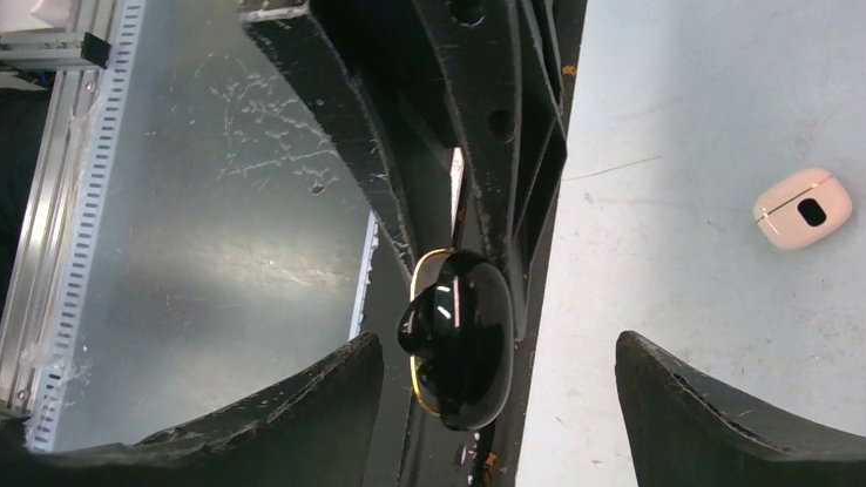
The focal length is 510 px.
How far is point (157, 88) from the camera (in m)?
0.543
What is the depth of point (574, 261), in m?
0.385
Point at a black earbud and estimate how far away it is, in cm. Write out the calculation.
Pixel: (455, 325)
Edge pixels: (455, 251), (455, 428)
Span in pixels = 428 − 251 = 177 px
True span ≈ 5.1 cm
Distance = focal length × true span / span in pixels = 510 × 5.1 / 177 = 14.7 cm
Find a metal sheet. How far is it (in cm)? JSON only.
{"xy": [735, 93], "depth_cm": 36.3}
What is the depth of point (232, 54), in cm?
51.3
